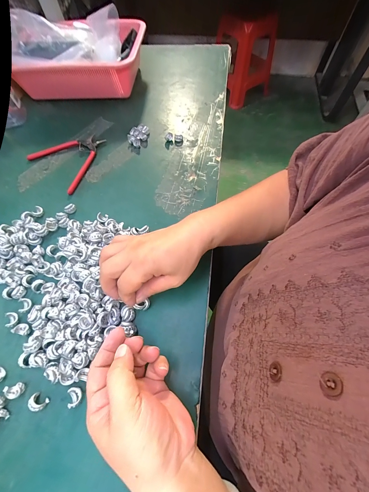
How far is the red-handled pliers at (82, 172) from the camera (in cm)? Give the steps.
Edge pixels: (104, 139), (69, 195)
Physical span across the view ~ 12.7 cm
Apparent span = sqrt((104 - 69)**2 + (195 - 139)**2) = 66 px
Focal length ~ 210 px
Distance from the camera = focal length * physical span / apparent span = 210 * 12.7 / 66 = 40.4 cm
